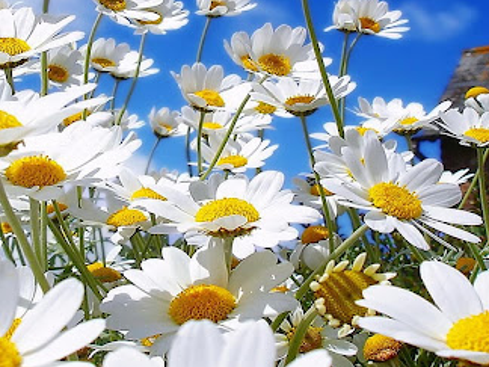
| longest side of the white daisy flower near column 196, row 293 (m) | 0.04 |
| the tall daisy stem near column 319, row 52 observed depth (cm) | 40 |
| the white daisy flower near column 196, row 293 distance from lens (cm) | 33 |
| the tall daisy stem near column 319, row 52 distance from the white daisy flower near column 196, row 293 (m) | 0.10 |
